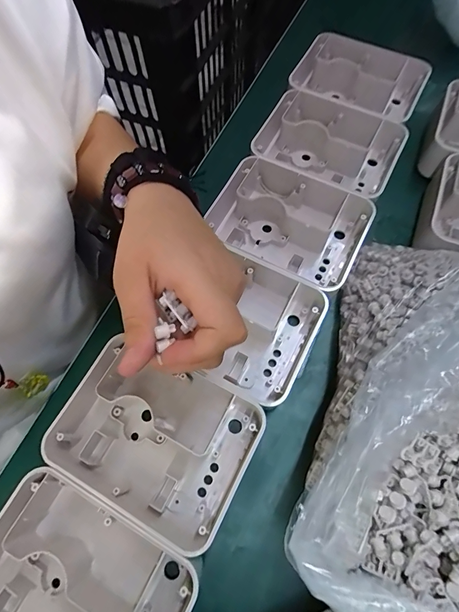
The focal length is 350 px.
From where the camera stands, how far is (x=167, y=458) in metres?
0.263

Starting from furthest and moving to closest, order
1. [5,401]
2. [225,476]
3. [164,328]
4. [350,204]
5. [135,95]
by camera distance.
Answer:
[135,95] → [350,204] → [225,476] → [5,401] → [164,328]

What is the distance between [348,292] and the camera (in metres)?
0.288

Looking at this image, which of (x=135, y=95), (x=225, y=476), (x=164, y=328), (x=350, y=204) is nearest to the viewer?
(x=164, y=328)

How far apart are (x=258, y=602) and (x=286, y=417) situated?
119 mm

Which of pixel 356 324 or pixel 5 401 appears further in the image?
pixel 356 324

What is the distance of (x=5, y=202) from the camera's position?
181mm

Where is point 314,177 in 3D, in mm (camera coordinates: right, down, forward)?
(75, -115, 309)

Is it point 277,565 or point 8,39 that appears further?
point 277,565

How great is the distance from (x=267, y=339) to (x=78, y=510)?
0.616ft

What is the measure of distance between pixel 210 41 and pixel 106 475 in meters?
0.506

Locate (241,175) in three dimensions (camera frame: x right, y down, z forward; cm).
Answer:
(1.1, -12.2, 32.4)

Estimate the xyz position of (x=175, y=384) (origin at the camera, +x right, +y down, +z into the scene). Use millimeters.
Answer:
(-43, 63, 280)

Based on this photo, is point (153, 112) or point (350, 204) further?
point (153, 112)

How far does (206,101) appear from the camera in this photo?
0.505 meters

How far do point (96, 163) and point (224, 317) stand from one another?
0.188 m

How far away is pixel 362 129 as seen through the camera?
348mm

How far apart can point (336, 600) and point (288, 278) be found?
0.193 metres

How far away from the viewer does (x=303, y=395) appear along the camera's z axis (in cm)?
28.1

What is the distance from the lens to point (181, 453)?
0.265 meters

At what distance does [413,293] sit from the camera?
233mm

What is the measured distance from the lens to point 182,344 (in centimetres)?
16.9

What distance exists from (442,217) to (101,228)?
0.978ft
